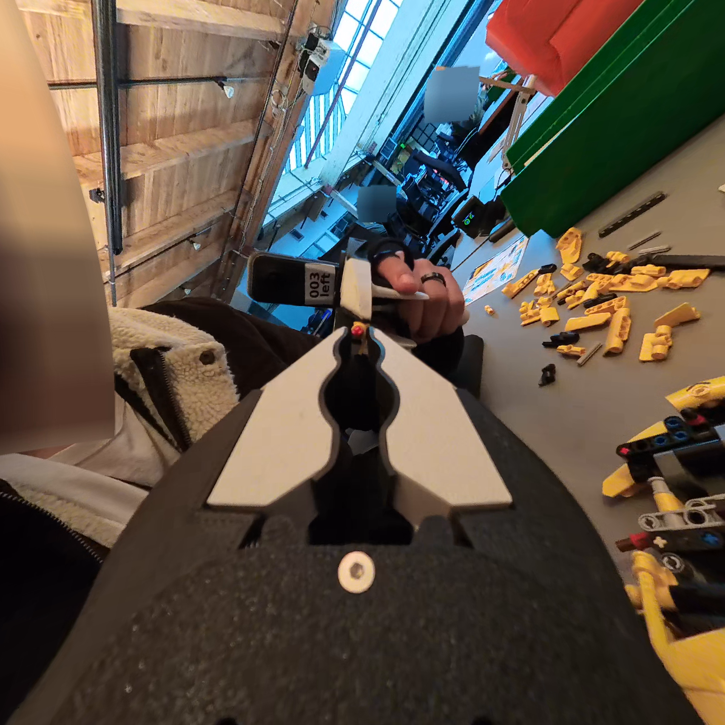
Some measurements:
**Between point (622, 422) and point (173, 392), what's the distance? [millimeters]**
376 mm

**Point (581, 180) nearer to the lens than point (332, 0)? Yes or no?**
Yes

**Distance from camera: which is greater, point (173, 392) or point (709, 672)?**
Point (173, 392)

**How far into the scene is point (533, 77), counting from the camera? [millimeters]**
705 mm

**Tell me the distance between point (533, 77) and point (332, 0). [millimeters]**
4931 mm

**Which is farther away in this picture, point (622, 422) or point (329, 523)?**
Point (329, 523)

